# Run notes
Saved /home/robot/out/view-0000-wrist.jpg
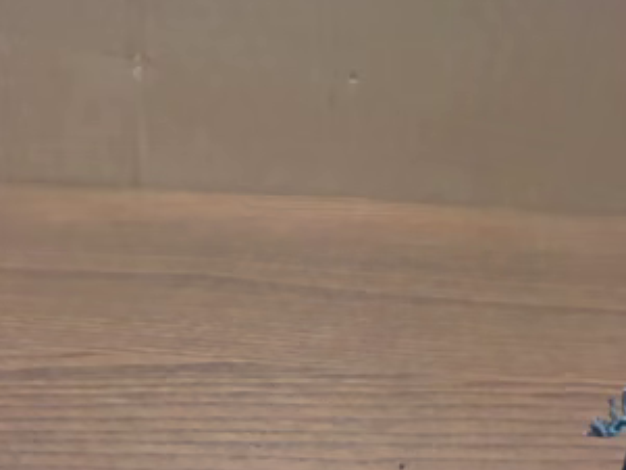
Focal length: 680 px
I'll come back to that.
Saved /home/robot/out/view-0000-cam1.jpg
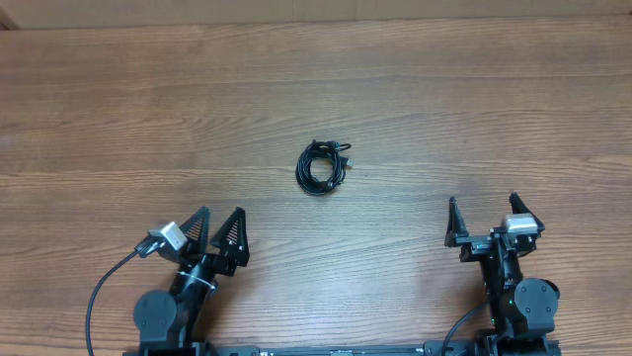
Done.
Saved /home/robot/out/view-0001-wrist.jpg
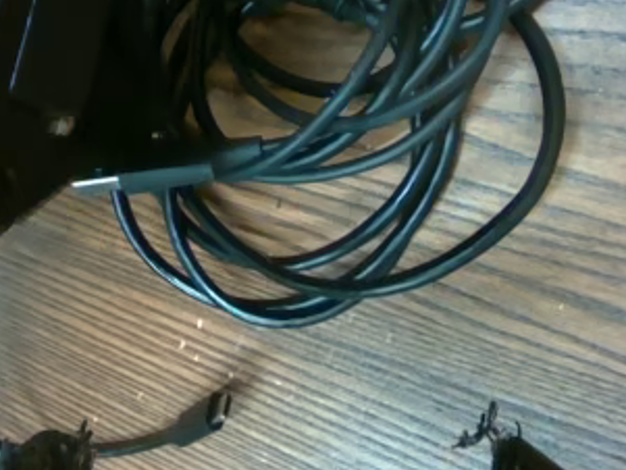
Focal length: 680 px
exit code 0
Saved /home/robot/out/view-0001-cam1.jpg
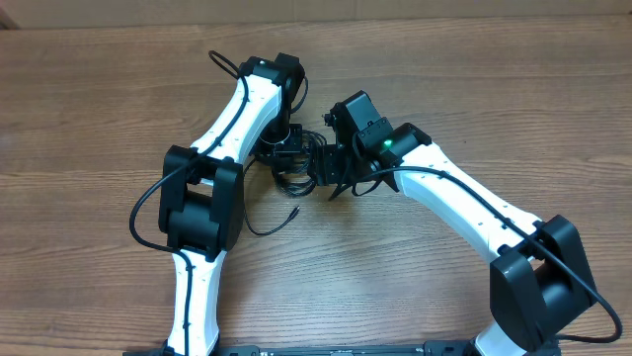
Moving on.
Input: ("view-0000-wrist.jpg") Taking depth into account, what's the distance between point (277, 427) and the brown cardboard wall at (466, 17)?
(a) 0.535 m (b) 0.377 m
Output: (b)
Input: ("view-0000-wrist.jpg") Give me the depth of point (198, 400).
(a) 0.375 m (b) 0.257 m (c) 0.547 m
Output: (a)
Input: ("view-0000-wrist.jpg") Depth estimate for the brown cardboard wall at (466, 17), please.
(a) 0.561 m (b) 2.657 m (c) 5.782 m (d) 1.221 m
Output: (a)
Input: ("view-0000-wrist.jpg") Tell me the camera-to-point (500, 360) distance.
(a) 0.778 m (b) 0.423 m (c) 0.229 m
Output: (b)
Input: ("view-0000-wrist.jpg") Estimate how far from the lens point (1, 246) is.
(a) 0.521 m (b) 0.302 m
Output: (a)
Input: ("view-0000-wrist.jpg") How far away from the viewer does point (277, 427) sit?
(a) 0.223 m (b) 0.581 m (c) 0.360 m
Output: (c)
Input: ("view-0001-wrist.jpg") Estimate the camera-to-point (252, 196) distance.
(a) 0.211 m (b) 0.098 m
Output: (a)
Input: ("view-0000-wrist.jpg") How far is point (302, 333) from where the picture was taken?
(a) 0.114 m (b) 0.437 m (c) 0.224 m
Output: (b)
